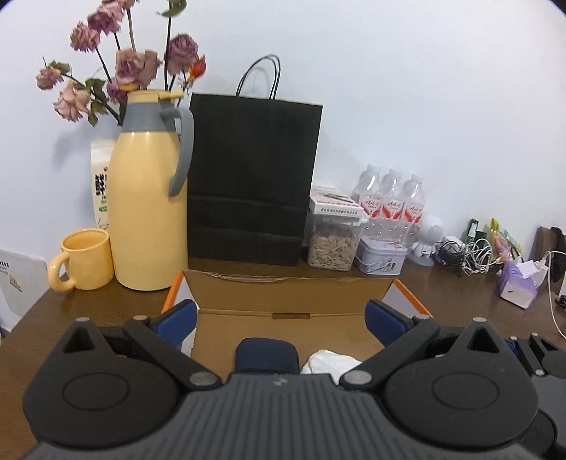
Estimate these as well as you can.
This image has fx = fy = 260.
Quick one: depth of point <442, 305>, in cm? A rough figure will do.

roughly 47 centimetres

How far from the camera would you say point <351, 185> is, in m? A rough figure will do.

roughly 0.63 metres

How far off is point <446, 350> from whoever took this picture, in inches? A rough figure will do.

roughly 3 inches

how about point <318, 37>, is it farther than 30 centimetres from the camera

yes

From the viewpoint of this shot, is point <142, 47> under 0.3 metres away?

no

